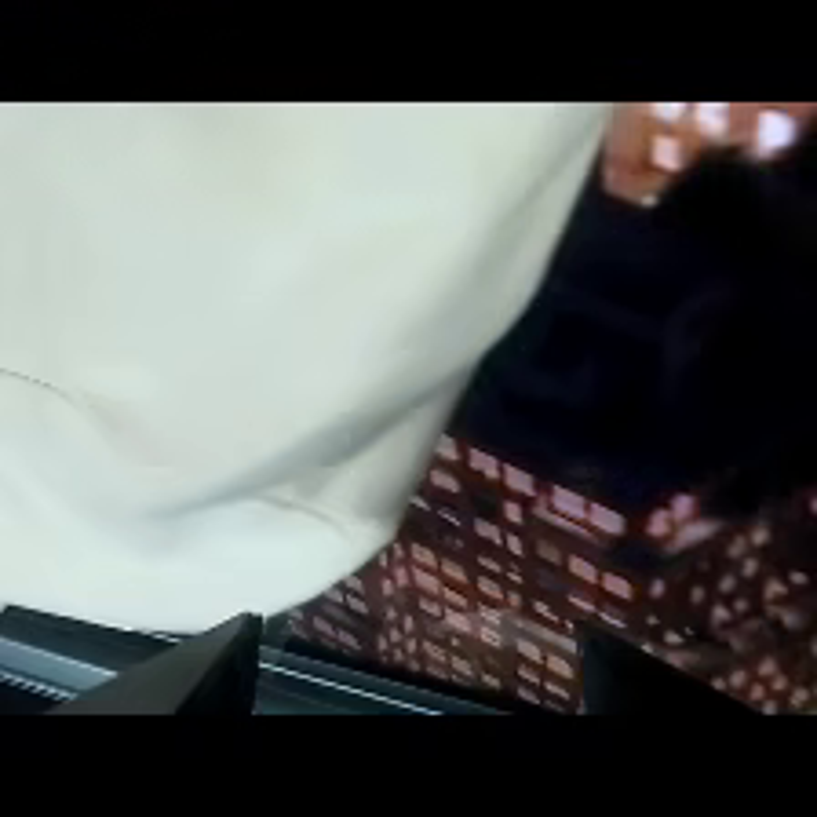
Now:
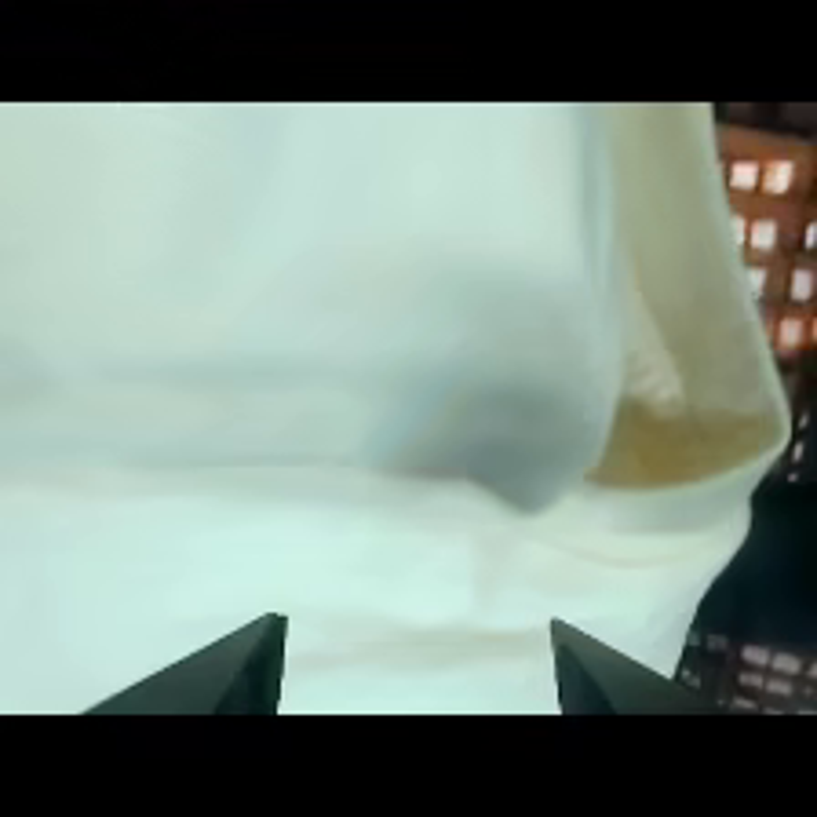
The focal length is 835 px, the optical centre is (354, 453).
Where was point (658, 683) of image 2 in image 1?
on the gripper
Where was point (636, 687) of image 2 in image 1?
on the gripper
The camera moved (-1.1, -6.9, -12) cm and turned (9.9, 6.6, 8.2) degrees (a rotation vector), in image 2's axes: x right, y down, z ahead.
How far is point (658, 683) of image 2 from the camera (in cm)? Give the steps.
In image 1: it moves with the camera, so can't triangulate
Estimated depth ≈ 12.0 cm
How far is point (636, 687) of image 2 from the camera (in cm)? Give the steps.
In image 1: it moves with the camera, so can't triangulate
Estimated depth ≈ 11.8 cm
